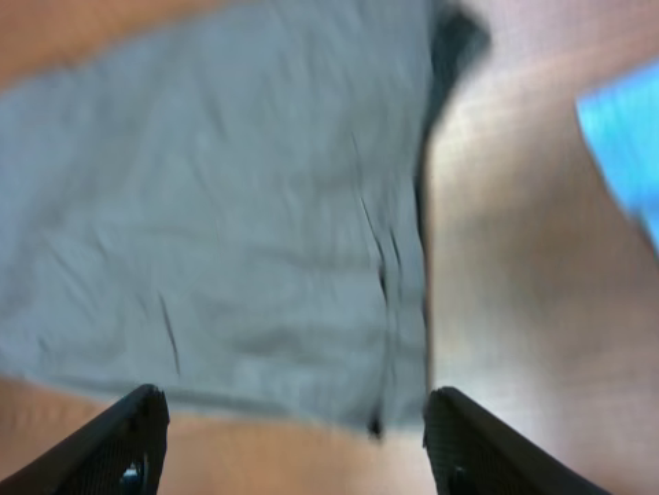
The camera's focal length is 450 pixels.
Distance from camera: which is greater, pixel 523,35 or pixel 512,337?

I think pixel 512,337.

which is deeper pixel 45,233 or pixel 282,140

Pixel 45,233 is deeper.

How far is pixel 640,248 from me, looking through this camera?

I'd estimate 9.5 inches.

Does pixel 83,123 lie farther from the camera than pixel 515,182? Yes or no?

Yes

What distance separates pixel 640,248 from pixel 282,140?

About 8.3 inches apart.

Straight-line distance, pixel 512,337 to pixel 523,35?

Best guess: 6.6 inches.

I want to know how far pixel 515,182 is from pixel 45,233.

~15.5 inches

